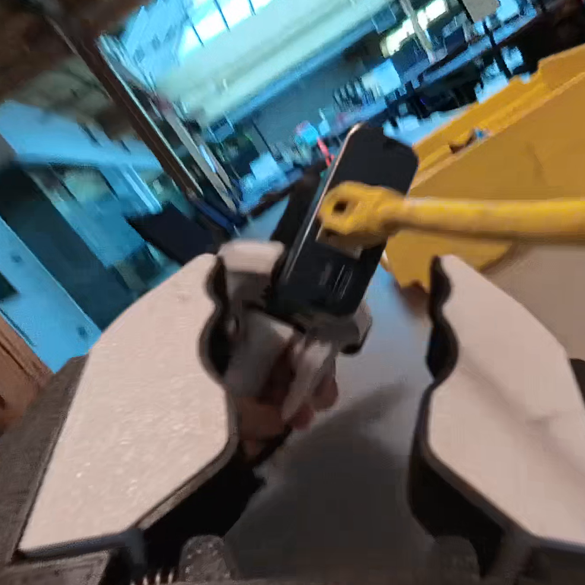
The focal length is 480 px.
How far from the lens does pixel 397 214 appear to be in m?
0.101

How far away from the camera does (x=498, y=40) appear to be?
2.988 metres

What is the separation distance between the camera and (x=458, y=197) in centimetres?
38.9

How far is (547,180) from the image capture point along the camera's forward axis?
0.385 m

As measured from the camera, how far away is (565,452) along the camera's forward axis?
7.0 cm
